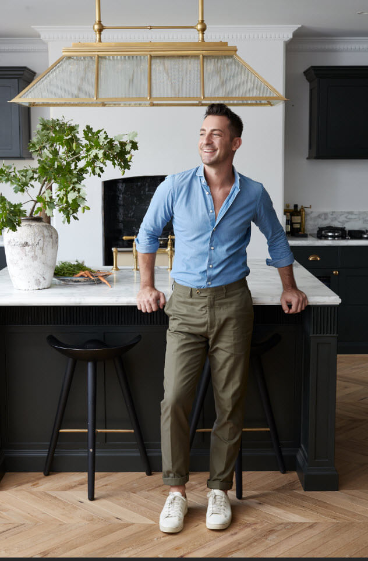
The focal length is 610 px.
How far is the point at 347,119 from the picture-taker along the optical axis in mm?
5629

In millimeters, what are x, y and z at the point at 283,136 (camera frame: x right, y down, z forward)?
(946, -1365, 5734)

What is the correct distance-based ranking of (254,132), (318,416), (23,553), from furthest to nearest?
(254,132)
(318,416)
(23,553)

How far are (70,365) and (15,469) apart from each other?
0.72 meters

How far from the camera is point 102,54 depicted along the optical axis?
112 inches

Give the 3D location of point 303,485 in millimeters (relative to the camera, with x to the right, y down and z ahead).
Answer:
(596, 1024, 3027)

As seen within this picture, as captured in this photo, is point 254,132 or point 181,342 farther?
point 254,132

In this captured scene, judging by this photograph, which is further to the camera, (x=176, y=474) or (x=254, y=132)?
(x=254, y=132)

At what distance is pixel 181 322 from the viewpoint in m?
2.63

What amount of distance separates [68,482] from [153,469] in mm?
445

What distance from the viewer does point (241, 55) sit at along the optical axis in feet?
17.8

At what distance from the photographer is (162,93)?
281 cm

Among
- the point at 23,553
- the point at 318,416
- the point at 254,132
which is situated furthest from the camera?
the point at 254,132

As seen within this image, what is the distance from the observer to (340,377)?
4.96m

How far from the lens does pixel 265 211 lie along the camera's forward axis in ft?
8.88

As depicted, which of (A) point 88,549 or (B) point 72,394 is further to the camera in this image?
(B) point 72,394

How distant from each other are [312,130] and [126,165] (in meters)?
3.29

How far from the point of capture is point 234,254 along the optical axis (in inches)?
104

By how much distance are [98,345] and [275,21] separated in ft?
12.0

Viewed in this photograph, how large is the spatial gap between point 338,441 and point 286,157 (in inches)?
132

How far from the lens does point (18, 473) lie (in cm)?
318

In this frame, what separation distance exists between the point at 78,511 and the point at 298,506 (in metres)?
1.03

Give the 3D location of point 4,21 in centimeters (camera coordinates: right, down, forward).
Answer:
(-155, -225, 525)
